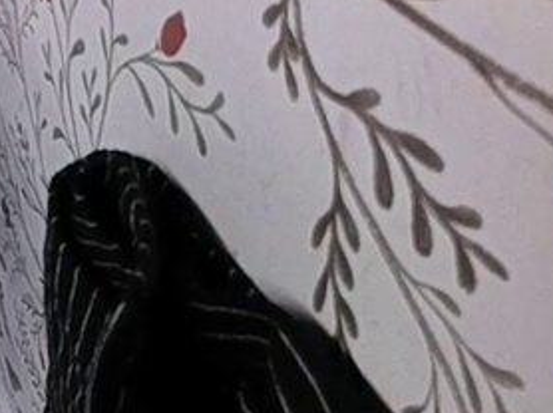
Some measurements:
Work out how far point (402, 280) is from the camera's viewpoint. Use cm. 8.1 cm
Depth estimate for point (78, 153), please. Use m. 0.171 m
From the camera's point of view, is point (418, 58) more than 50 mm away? Yes
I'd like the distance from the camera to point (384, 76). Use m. 0.077 m
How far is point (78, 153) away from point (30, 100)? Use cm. 4.4 cm
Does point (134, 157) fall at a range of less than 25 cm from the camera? Yes
